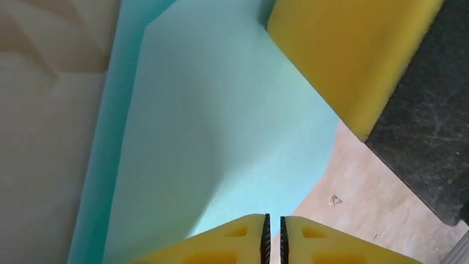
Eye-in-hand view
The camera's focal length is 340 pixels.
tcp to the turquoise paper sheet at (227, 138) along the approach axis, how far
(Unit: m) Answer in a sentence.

The approach-axis offset between the TCP and the turquoise paper sheet at (227, 138) is 0.017 meters.

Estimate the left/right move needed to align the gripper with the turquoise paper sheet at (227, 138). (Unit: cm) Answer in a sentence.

Measured left/right from the fingertips, the turquoise paper sheet at (227, 138) sits 1.4 centimeters left.

